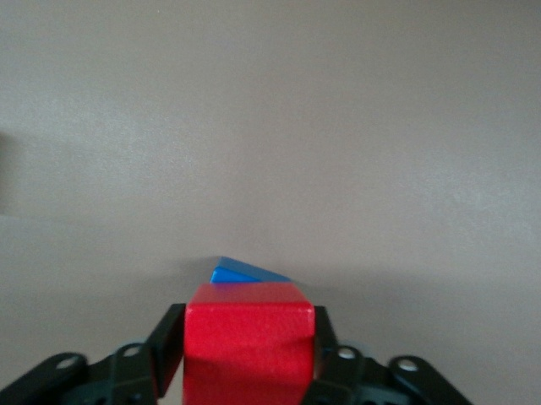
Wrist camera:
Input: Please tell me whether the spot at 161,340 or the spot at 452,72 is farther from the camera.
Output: the spot at 452,72
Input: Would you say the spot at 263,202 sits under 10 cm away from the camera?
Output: nope
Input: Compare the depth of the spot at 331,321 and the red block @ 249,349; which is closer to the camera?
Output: the red block @ 249,349
